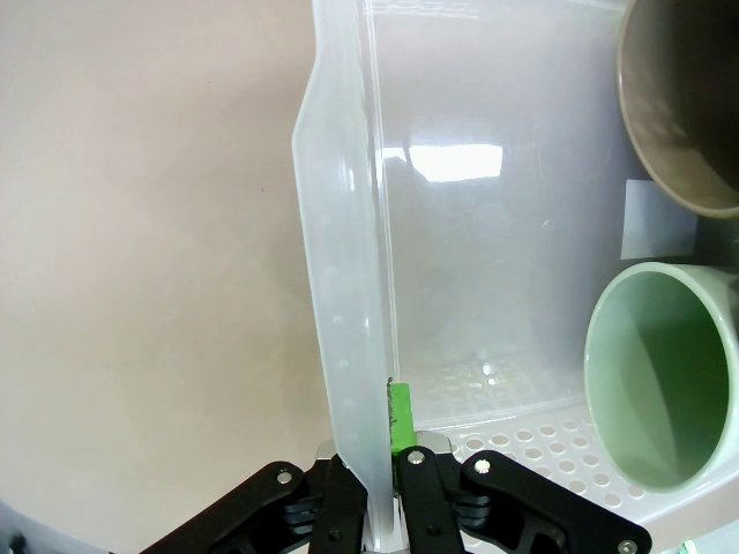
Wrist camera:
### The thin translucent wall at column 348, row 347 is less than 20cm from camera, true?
yes

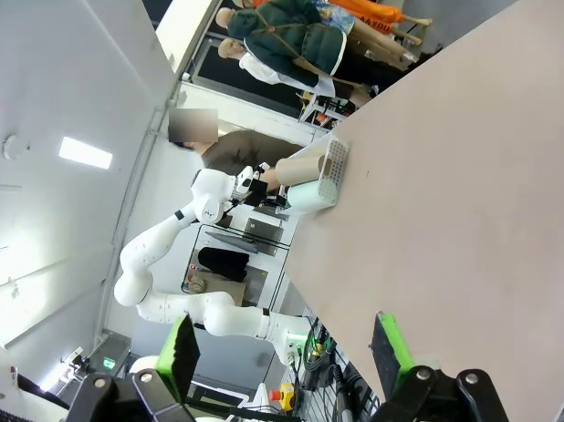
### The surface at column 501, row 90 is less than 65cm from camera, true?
yes

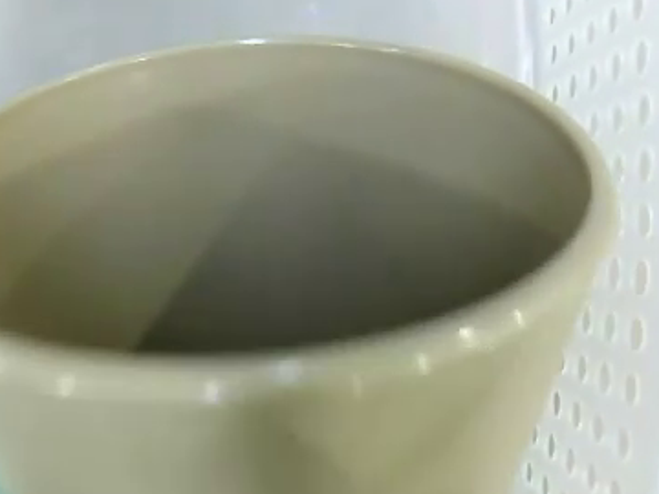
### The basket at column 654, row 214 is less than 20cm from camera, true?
yes

